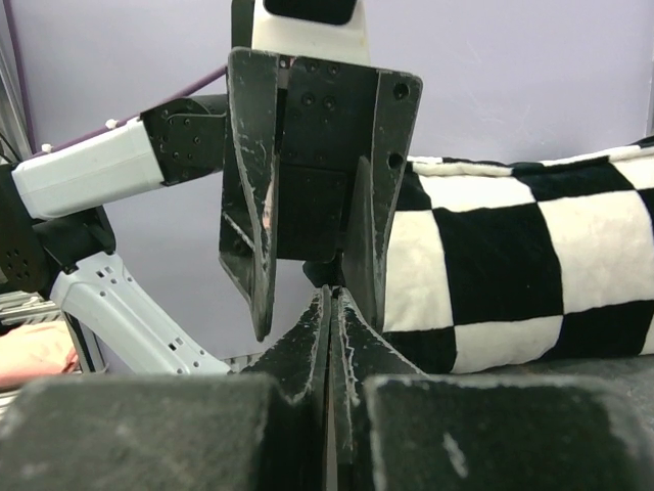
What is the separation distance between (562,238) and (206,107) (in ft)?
1.594

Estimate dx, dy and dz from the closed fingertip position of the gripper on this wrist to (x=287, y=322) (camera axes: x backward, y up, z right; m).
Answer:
(-0.637, -0.120, -0.071)

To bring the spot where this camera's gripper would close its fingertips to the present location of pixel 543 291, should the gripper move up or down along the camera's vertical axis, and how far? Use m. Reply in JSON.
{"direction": "down", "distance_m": 0.042}

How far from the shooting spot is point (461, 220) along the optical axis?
583 mm

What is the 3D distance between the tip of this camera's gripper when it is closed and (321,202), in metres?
0.086

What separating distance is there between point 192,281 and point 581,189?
612mm

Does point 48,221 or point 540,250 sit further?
point 540,250

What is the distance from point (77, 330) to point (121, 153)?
0.478m

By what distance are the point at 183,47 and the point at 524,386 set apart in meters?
0.695

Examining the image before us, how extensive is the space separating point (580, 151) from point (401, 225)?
0.403 metres

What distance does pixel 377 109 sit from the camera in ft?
0.644

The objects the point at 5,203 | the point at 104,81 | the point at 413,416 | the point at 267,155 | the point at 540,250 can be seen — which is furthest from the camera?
the point at 104,81

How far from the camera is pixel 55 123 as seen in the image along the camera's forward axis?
0.637 metres

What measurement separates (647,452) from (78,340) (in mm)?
813

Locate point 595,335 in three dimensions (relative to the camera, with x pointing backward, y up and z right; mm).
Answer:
(-607, -125, 377)

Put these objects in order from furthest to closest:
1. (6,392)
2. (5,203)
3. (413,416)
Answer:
(6,392) > (5,203) > (413,416)

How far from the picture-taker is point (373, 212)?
0.187 meters

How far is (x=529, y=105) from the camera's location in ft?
2.366

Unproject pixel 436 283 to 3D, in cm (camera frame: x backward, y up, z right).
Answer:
(-56.9, -5.0, 14.3)

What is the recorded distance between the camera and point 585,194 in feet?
1.964

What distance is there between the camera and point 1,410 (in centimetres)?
72.0

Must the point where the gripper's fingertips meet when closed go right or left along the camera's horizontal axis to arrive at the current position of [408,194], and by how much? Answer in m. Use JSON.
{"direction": "right", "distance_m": 0.111}

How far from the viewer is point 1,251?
42.2 centimetres

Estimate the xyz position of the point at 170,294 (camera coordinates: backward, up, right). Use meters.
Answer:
(-0.747, -0.082, -0.263)

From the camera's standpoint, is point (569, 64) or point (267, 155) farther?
point (569, 64)

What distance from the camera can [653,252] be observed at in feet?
1.924

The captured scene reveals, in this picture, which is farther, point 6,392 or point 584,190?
point 6,392
